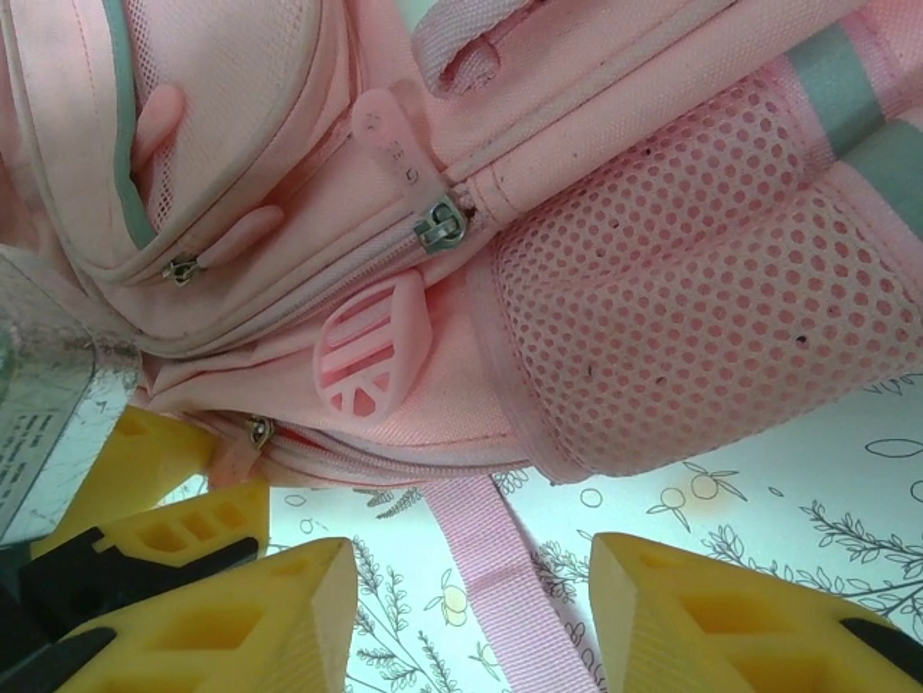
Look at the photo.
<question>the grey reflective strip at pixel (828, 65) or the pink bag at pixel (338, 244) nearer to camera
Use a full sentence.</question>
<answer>Of the two, the grey reflective strip at pixel (828, 65) and the pink bag at pixel (338, 244), the one nearest the camera is the grey reflective strip.</answer>
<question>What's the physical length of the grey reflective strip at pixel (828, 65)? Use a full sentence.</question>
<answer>From one end to the other, the grey reflective strip at pixel (828, 65) is roughly 2.0 cm.</answer>
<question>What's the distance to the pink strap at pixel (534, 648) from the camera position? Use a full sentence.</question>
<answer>Looking through the camera, the pink strap at pixel (534, 648) is about 17.2 cm away.</answer>
